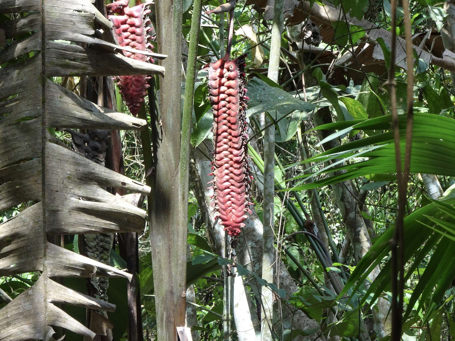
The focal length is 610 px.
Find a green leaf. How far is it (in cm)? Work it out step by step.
Position in the image: (273, 100)
Edges: (247, 93), (312, 109)
Span in pixels = sqrt((312 - 247)^2 + (109 - 93)^2) = 67 px
Actual span ≈ 19.4 cm
Distance = focal length * actual span / span in pixels = 610 * 19.4 / 67 = 176.6 cm
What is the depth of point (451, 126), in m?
1.501
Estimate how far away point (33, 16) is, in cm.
155.0
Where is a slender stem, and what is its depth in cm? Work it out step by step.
Position in the image: (230, 34)
Edges: (228, 58), (233, 9)
Span in pixels = sqrt((233 - 228)^2 + (58 - 9)^2) = 49 px
Actual span ≈ 11.8 cm
Distance = focal length * actual span / span in pixels = 610 * 11.8 / 49 = 146.9 cm
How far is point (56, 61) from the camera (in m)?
1.527
